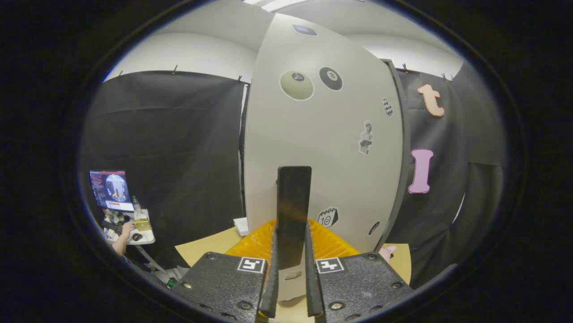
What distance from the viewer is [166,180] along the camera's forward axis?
29.48 inches

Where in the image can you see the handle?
[294,216]

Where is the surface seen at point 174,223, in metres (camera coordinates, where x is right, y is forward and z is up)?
(-0.887, 0.780, -0.489)

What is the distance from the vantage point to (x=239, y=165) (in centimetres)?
119.4

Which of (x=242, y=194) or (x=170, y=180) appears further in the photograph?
(x=242, y=194)

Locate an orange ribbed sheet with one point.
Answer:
(257, 242)

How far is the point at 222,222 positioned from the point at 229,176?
1.528ft

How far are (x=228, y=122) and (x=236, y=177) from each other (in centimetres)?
53.2

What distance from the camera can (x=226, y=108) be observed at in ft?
3.393

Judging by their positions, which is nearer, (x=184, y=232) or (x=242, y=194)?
(x=184, y=232)

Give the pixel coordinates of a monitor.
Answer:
(110, 190)

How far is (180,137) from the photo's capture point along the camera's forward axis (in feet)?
2.629

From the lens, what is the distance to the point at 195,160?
2.996 ft

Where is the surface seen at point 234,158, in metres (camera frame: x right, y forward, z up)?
(-0.464, 1.150, 0.083)

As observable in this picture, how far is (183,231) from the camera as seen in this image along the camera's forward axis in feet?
2.693

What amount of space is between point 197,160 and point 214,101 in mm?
550

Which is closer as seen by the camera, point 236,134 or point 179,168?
point 179,168

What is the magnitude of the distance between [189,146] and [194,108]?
0.333 meters

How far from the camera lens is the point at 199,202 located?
941 mm

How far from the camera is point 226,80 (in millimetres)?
970

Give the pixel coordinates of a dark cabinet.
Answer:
(401, 147)
